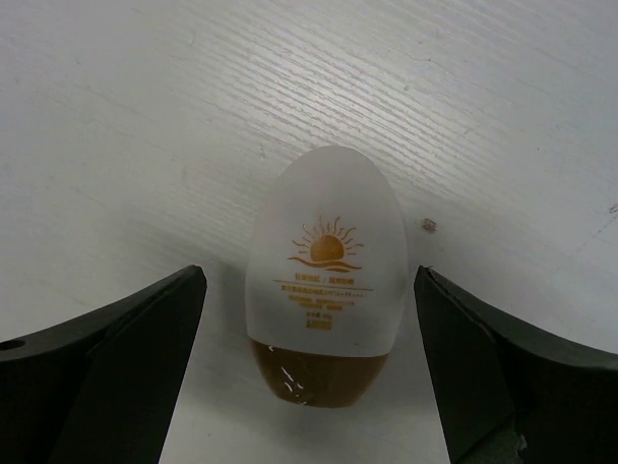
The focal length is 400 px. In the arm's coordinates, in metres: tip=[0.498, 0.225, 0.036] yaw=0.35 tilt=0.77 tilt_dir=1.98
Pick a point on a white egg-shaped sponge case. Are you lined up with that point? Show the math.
White egg-shaped sponge case: at (325, 256)
Spot straight below the gripper: (308, 277)
Gap right in the image ~ 0.007 m
Gap up in the image ~ 0.008 m
Image right, in the arm's axes = (cos(yaw), sin(yaw)) = (cos(0.35), sin(0.35)) = (0.939, 0.343)
Image up, in the arm's axes = (-sin(yaw), cos(yaw)) = (-0.343, 0.939)
Move = gap right * image right + gap up * image up = 0.007 * (0.939, 0.343) + 0.008 * (-0.343, 0.939) = (0.004, 0.010) m
New position = tip + move = (0.498, 0.225) + (0.004, 0.010) = (0.502, 0.235) m
Length of the move = sqrt(0.004**2 + 0.010**2) = 0.011 m
Lined up (within 0.02 m)? 0.011 < 0.02, so yes
